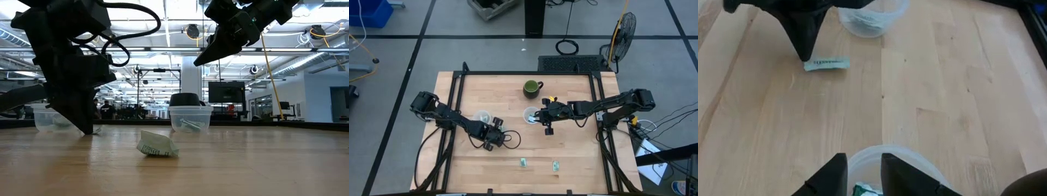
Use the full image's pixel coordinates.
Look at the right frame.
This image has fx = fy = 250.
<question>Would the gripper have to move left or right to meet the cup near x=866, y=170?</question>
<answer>right</answer>
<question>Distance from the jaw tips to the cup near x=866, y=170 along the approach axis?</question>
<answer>102 millimeters</answer>
